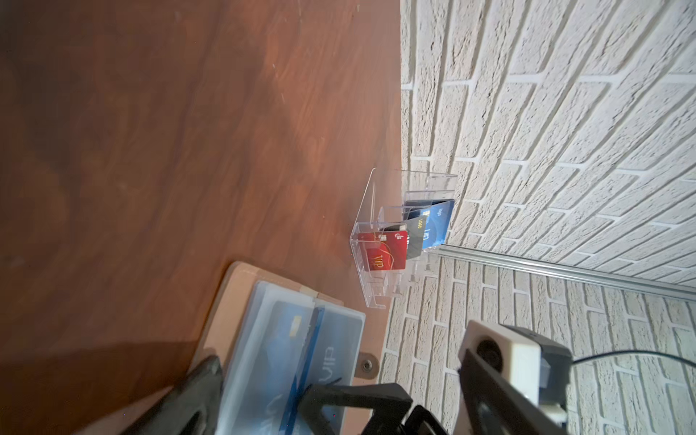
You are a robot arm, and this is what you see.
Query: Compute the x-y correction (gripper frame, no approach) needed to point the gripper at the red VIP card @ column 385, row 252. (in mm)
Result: 52 right; 75 down
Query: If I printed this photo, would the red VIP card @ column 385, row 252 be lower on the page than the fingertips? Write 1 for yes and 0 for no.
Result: 0
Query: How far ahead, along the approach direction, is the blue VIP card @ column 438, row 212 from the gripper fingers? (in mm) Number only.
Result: 199
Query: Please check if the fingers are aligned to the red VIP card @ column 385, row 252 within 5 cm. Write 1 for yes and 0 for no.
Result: 0
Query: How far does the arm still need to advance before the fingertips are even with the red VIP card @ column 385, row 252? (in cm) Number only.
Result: 18.7
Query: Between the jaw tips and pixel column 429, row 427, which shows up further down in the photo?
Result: pixel column 429, row 427
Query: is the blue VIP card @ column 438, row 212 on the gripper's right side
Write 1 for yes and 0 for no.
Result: 1
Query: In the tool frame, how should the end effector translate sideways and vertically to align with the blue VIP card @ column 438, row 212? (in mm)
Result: 114 right; 30 down
